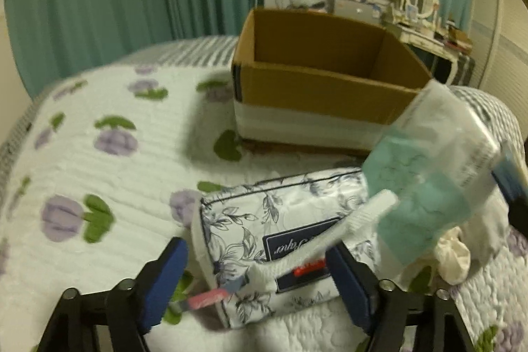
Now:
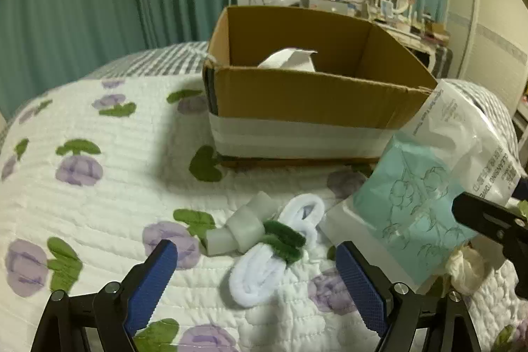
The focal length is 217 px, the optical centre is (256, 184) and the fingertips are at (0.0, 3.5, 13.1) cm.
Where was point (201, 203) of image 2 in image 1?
[222, 178]
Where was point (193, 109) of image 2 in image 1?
[219, 98]
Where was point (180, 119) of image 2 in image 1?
[207, 106]
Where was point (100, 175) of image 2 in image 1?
[135, 147]
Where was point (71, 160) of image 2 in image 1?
[109, 133]
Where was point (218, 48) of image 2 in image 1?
[244, 47]
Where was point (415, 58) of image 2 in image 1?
[420, 64]
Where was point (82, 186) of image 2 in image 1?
[118, 155]
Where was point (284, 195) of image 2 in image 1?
[294, 176]
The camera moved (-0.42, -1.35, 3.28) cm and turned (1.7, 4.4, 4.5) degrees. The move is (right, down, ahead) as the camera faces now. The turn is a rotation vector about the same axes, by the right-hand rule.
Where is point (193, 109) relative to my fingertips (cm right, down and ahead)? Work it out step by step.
Match in image 1: (219, 98)
Lens distortion: small
Without the rotation = (219, 98) rotated by (-1.7, -4.4, -4.5) degrees = (196, 108)
Parallax in x = 196 - 193 = 3 px, too small to triangulate
Estimated depth ≈ 24.7 cm
Right of the camera ≈ -7.6 cm
Down from the camera ≈ -9.1 cm
Offset = (right, down, depth) - fingertips = (-7.6, -9.1, 24.7) - (0.0, 3.5, 13.1) = (-7.6, -12.6, 11.6) cm
Between the fingers? no
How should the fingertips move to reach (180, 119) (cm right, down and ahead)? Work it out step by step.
Match in image 1: (207, 106)
Lens distortion: small
Without the rotation = (207, 106) rotated by (-1.7, -4.4, -4.5) degrees = (184, 116)
Parallax in x = 184 - 180 = 4 px, too small to triangulate
Estimated depth ≈ 23.5 cm
Right of the camera ≈ -8.8 cm
Down from the camera ≈ -7.5 cm
Offset = (right, down, depth) - fingertips = (-8.8, -7.5, 23.5) - (0.0, 3.5, 13.1) = (-8.8, -11.0, 10.4) cm
Between the fingers? no
